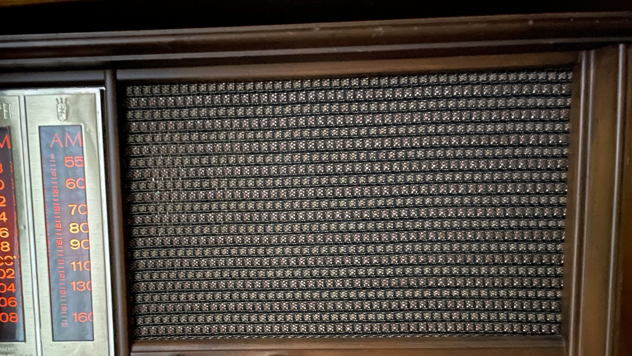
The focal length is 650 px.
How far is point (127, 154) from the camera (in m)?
0.325
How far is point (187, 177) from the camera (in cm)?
32.4
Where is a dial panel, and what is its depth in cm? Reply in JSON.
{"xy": [32, 252], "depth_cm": 32.5}
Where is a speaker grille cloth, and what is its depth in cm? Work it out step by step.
Location: (347, 204)
Edge pixels: (127, 214), (564, 194)
Size in the image = √((564 − 127)² + (214 − 194)²) = 437 px
True size ≈ 21.7 cm
Depth = focal length × true size / size in the image = 650 × 21.7 / 437 = 32.3 cm
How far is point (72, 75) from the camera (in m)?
0.315
